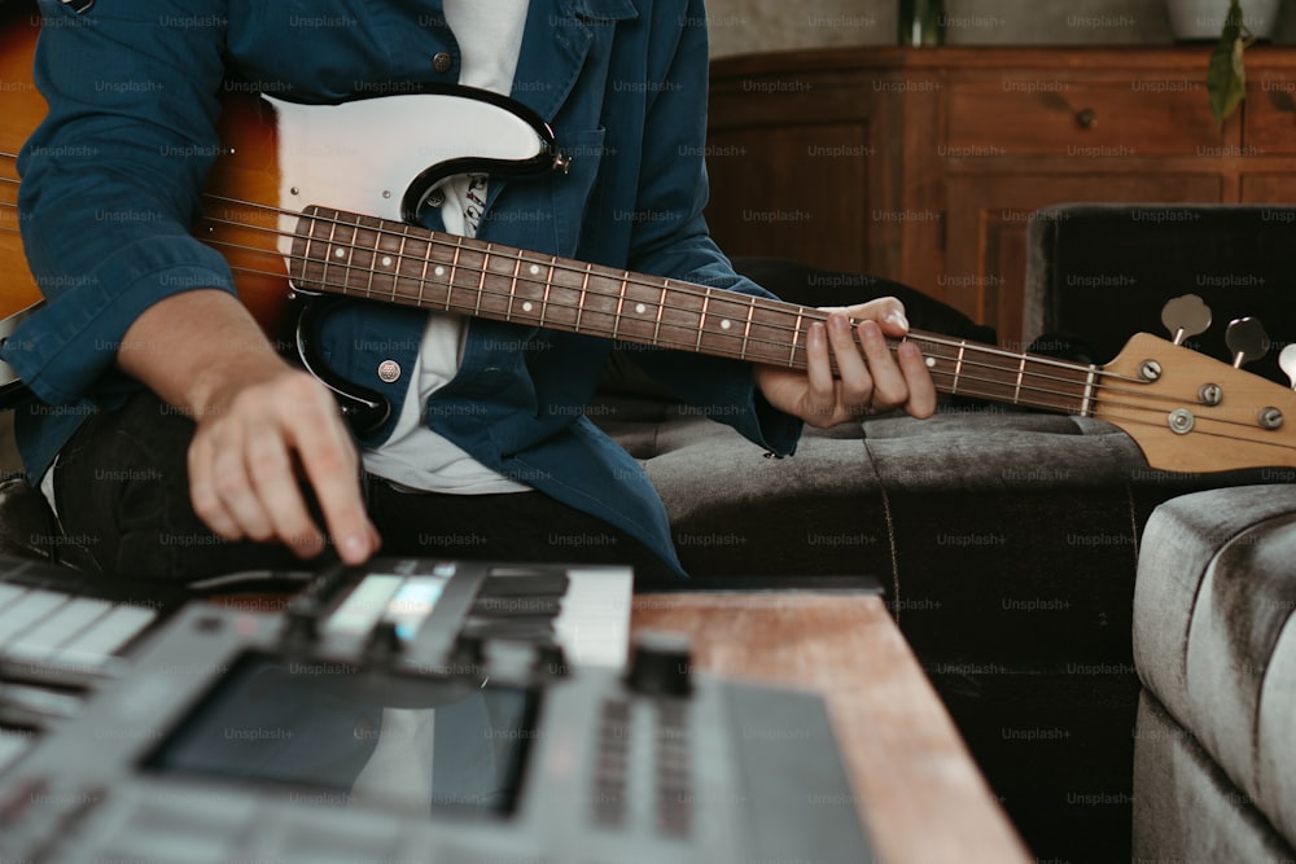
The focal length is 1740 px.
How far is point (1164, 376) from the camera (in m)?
1.330
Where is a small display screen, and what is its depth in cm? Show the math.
Location: (358, 736)
Edges: (179, 724), (525, 748)
Apparent span = sqrt((525 - 179)**2 + (748 - 724)**2) = 347 px
Actual span ~ 16.6 cm
Distance from the camera = focal length * actual span / apparent span = 1740 * 16.6 / 347 = 83.2 cm
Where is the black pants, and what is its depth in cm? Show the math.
Location: (174, 542)
Edges: (55, 490), (666, 568)
Apparent span = sqrt((666 - 55)**2 + (568 - 490)**2) = 616 px
Actual span ~ 40.5 cm
Distance from the camera = focal length * actual span / apparent span = 1740 * 40.5 / 616 = 114.4 cm
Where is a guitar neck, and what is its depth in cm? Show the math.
Location: (627, 303)
Edges: (297, 245), (1087, 387)
Apparent span = sqrt((1087 - 297)**2 + (387 - 245)**2) = 803 px
Actual span ~ 59.8 cm
Distance from the camera = focal length * actual span / apparent span = 1740 * 59.8 / 803 = 129.6 cm
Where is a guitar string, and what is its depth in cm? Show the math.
Location: (970, 381)
Edges: (208, 241), (1218, 420)
Apparent span = sqrt((1218 - 208)**2 + (420 - 241)**2) = 1026 px
Actual span ~ 77.7 cm
Distance from the camera = focal length * actual span / apparent span = 1740 * 77.7 / 1026 = 131.8 cm
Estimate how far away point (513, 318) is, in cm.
128.1
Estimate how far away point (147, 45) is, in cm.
117.1
